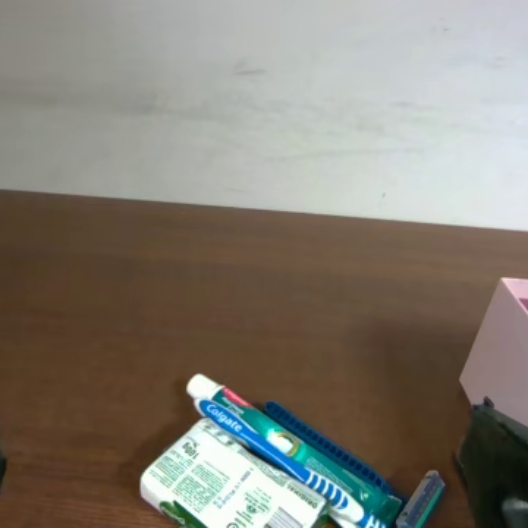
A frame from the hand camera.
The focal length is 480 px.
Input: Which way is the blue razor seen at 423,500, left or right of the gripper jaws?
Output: right
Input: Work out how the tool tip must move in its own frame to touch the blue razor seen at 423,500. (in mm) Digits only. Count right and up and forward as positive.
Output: (104, -159, 107)
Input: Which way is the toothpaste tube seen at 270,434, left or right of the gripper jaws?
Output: right
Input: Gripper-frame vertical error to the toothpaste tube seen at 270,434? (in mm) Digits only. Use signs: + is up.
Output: -145
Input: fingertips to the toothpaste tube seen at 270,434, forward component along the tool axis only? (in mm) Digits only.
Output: 141
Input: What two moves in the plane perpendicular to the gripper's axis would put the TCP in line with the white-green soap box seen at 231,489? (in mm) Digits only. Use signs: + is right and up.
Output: (-1, -137)
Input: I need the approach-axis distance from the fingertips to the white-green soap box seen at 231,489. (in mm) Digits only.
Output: 97
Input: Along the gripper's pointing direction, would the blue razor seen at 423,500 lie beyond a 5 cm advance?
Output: Yes.
